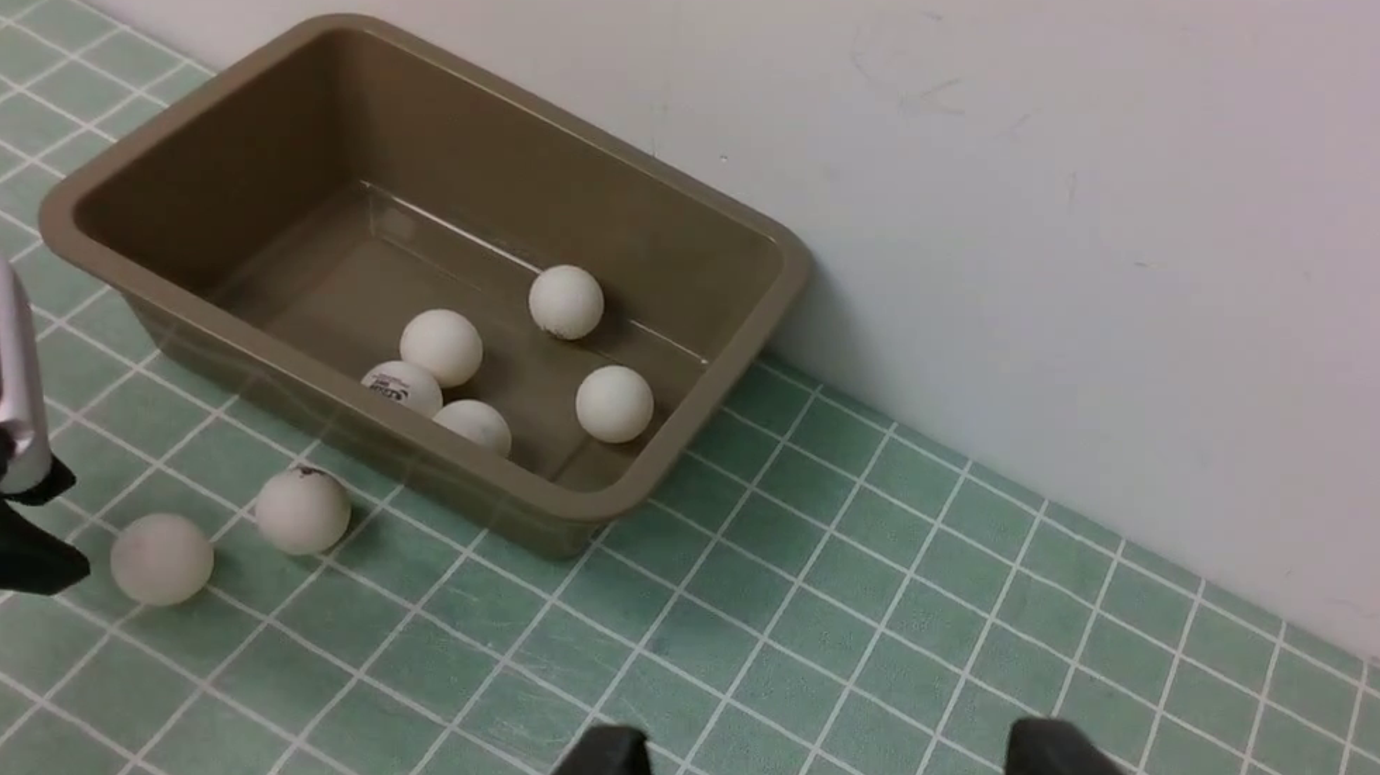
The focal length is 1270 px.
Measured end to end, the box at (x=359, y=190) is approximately 0.30 metres.
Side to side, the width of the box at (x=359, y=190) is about 0.21 metres.
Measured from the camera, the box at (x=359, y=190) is 0.73 metres away.
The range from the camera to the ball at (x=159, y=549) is 0.53 metres.
